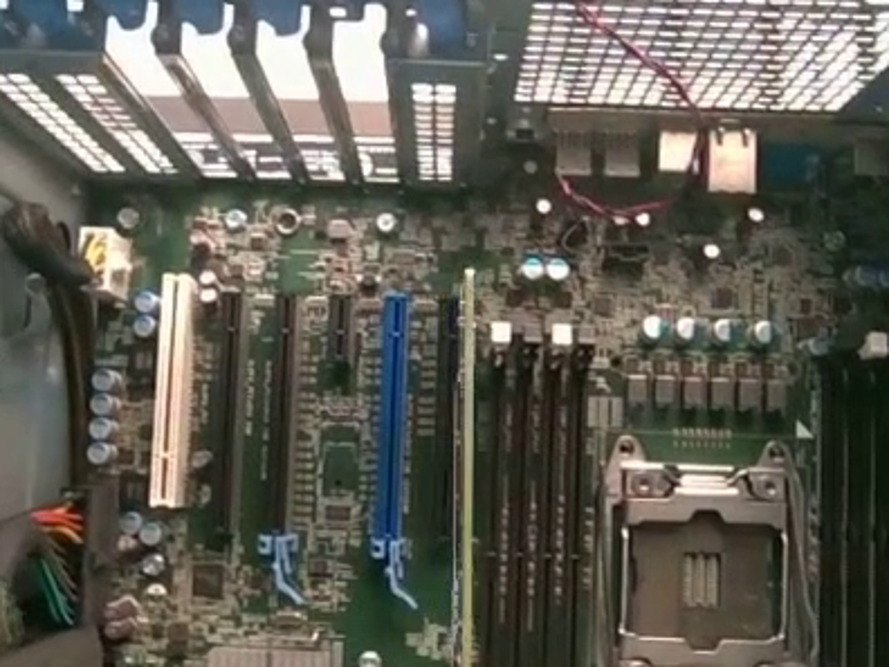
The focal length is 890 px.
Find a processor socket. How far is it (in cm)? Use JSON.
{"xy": [701, 585], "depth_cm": 32.5}
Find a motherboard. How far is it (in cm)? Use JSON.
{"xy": [546, 468], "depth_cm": 32.8}
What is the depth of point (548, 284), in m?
0.34
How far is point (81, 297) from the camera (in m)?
0.32
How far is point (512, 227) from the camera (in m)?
0.34
